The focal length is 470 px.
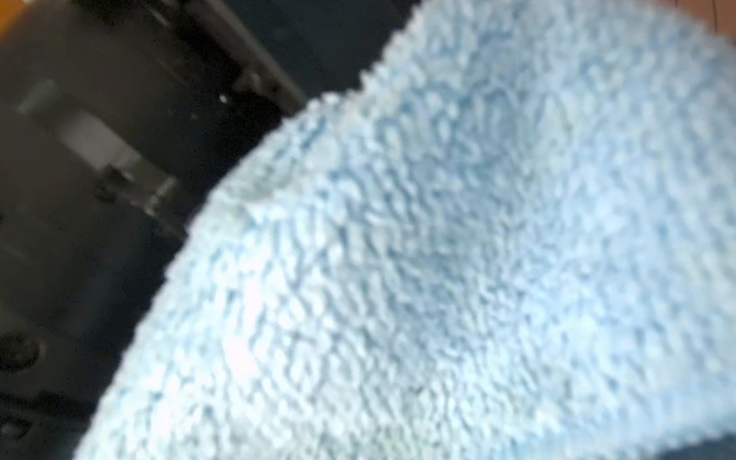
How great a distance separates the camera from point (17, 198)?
74mm

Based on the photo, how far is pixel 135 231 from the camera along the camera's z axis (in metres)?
0.076

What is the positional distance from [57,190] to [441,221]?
57mm

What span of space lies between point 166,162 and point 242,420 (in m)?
0.039

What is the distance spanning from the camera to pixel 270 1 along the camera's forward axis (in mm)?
66

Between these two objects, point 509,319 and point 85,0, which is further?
point 85,0

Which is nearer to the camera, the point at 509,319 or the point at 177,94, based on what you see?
the point at 509,319

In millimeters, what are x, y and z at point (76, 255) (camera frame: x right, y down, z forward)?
(-42, 4, 75)

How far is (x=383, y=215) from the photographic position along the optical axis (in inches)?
2.13

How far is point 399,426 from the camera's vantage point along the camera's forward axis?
5.4 centimetres

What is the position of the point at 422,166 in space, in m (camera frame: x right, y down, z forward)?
(0.007, -0.007, 0.055)

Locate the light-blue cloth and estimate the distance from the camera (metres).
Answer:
[500,303], 0.054 metres

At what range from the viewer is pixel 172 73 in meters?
0.078

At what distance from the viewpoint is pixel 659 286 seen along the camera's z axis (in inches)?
1.91

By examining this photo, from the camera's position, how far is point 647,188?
50 millimetres

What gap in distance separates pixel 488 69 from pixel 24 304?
0.229ft

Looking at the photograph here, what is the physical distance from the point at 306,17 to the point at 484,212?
35mm

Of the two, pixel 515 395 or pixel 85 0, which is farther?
pixel 85 0
